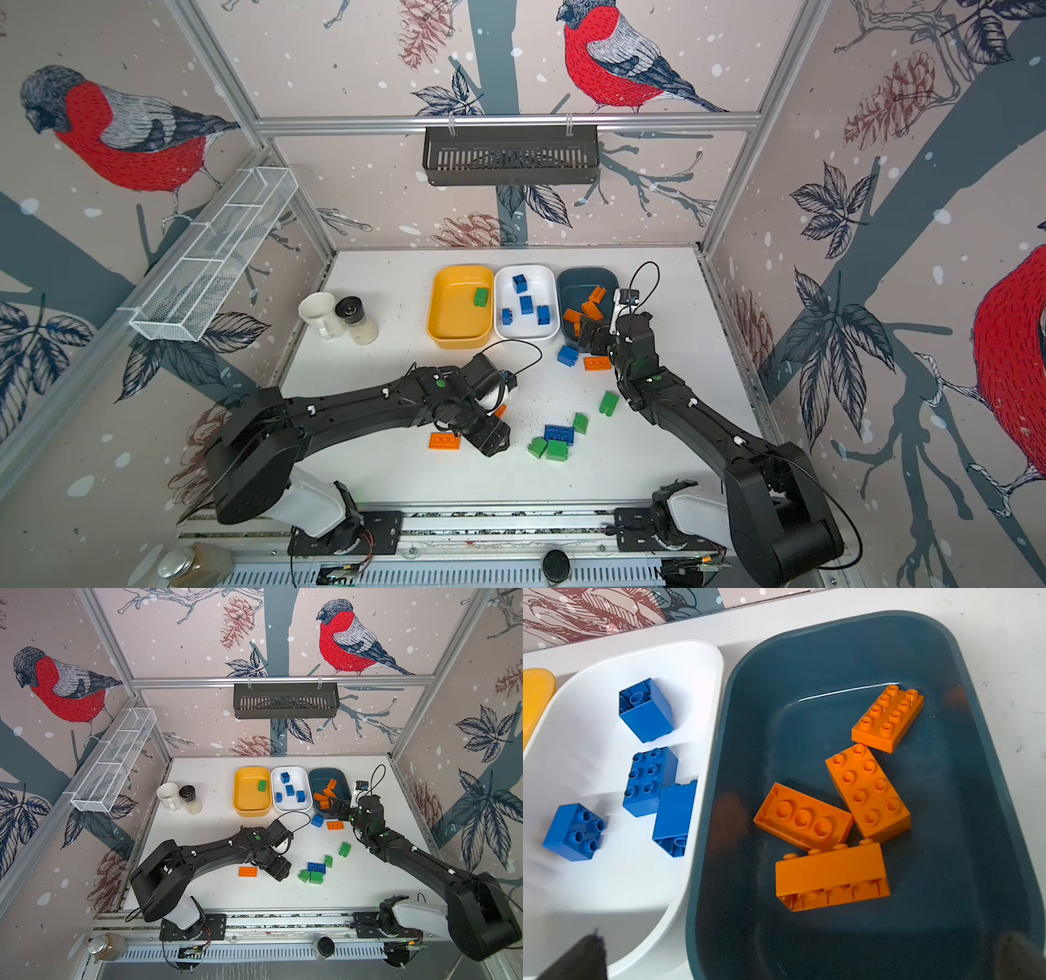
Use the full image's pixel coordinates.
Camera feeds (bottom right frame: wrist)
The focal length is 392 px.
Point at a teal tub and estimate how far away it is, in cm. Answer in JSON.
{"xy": [849, 960], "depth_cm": 22.3}
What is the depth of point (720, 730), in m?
0.27
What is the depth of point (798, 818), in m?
0.27
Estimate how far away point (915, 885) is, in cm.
23.6
